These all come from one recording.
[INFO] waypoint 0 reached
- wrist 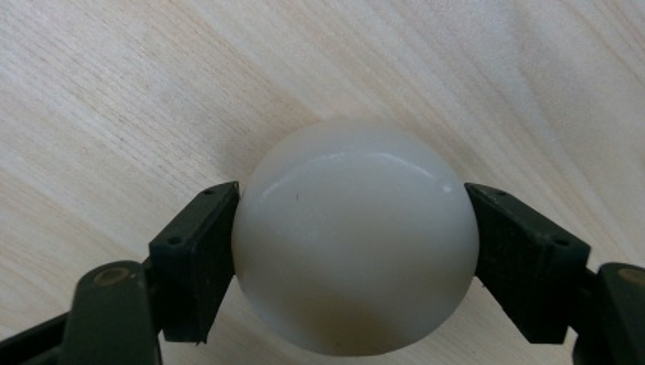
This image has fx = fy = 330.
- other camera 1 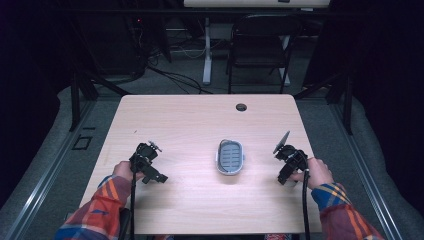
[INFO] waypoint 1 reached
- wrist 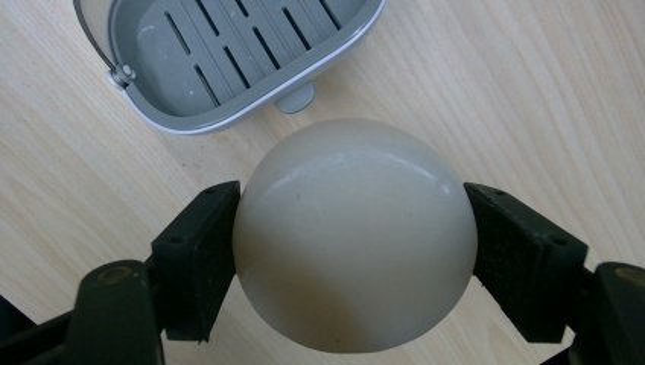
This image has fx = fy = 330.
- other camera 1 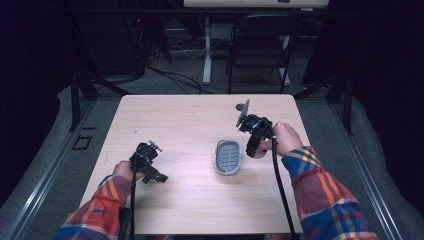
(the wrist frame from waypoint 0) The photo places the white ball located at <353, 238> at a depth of 7.5 cm.
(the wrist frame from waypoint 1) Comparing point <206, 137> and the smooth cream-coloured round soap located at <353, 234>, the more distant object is point <206, 137>.
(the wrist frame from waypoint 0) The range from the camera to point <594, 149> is 11.4 cm.
